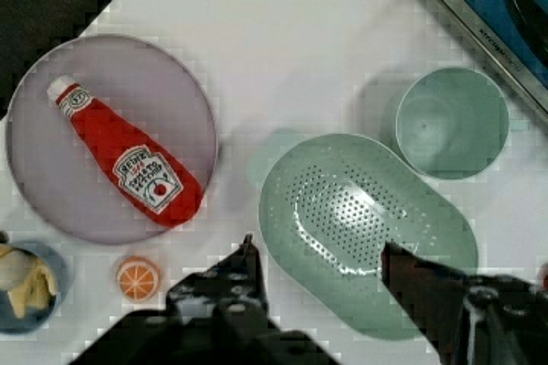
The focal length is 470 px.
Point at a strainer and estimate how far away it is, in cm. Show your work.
Pixel: (367, 228)
Endpoints: (310, 291), (413, 173)
Span in pixels = sqrt((413 - 310)**2 + (291 - 173)**2) = 157 px
Physical span ~ 17.8 cm
Depth = focal length * physical span / span in pixels = 470 * 17.8 / 157 = 53.3 cm
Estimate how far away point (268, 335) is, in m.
0.092
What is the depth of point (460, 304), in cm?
12.9
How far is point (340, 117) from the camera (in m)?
0.593
